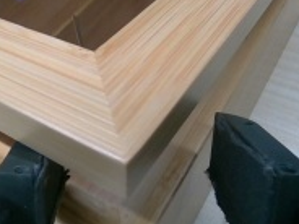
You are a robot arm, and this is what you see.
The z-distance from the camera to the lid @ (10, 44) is 8.5 centimetres.
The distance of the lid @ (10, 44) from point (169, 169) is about 5.1 centimetres.
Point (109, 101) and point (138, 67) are 1.2 centimetres apart.
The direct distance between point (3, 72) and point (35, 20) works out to 16.8 centimetres.
